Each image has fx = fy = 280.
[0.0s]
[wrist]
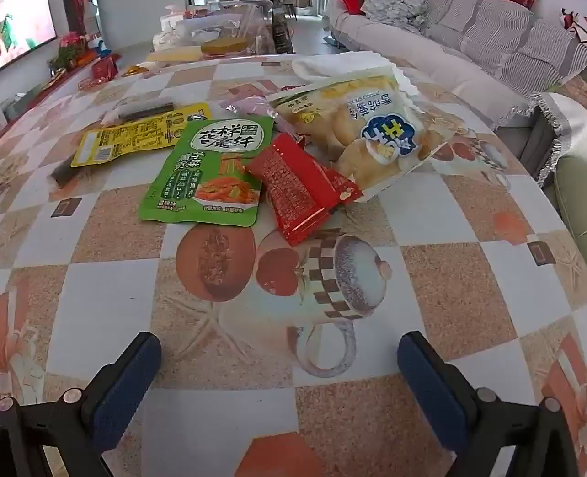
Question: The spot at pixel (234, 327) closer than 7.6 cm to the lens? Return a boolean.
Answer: False

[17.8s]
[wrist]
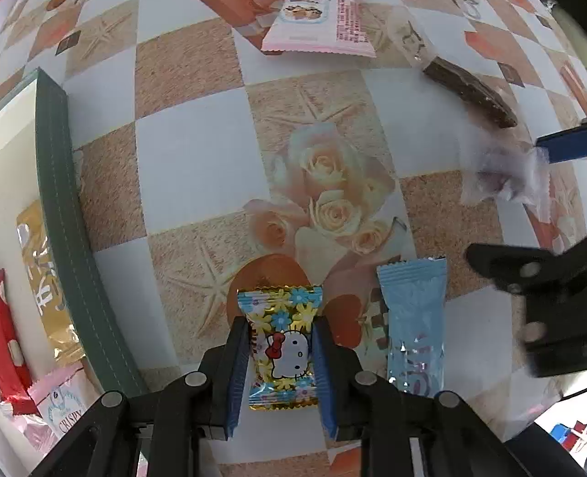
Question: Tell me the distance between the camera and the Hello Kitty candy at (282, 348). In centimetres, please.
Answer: 10.7 cm.

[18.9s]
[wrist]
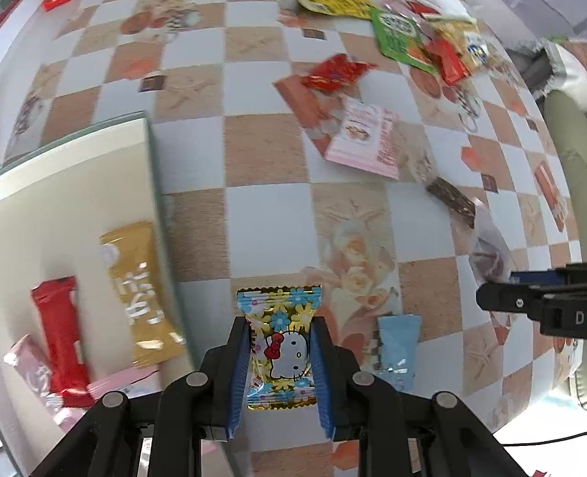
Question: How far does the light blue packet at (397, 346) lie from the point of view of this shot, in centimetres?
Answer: 18.0 cm.

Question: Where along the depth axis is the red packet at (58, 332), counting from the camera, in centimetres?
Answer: 13.0 cm.

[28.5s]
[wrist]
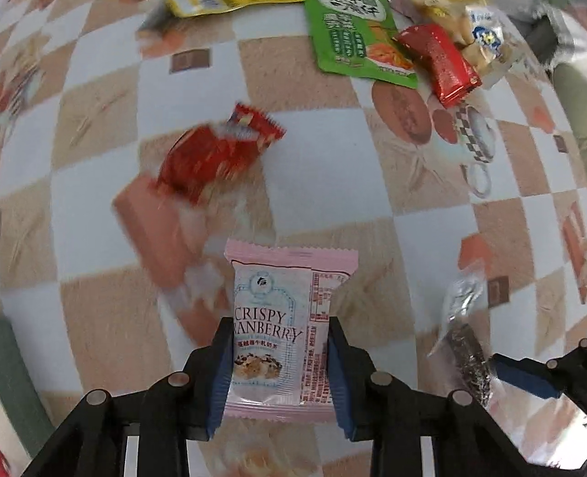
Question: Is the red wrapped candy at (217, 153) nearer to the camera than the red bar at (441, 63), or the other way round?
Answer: The red wrapped candy.

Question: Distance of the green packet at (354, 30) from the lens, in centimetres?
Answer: 15.1 cm.

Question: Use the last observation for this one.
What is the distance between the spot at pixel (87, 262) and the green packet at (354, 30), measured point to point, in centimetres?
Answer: 21.6 cm.

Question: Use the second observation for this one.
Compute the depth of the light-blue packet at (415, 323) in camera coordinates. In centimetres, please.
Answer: 11.3 cm.

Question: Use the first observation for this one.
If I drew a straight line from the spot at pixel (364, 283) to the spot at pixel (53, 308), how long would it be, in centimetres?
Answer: 17.6 cm.

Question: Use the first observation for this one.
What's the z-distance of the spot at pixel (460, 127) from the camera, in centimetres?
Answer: 26.4 cm.

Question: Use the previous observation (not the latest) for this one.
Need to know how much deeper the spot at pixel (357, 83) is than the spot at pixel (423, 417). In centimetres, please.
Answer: 17.4 cm.

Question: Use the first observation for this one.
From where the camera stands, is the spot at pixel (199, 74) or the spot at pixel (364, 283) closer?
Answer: The spot at pixel (364, 283).

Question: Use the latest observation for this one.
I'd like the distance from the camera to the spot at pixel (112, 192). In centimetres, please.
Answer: 12.2 cm.

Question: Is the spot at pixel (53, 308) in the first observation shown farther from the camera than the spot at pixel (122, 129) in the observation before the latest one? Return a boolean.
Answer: False

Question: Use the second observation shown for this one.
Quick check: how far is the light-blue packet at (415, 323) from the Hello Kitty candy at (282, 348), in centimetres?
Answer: 5.9 cm.

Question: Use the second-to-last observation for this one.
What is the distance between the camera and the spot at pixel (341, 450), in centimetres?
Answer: 16.5 cm.

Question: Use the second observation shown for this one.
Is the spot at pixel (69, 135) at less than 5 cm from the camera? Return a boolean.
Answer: False

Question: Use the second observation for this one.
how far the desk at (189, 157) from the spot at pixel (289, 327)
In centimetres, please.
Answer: 8.9 cm.

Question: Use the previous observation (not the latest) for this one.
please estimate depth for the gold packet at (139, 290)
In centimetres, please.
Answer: 15.2 cm.

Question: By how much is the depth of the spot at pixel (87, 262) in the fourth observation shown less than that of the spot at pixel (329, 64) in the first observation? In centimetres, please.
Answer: 16.0 cm.

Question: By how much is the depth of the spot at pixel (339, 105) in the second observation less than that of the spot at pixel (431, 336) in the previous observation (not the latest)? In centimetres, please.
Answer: 6.6 cm.

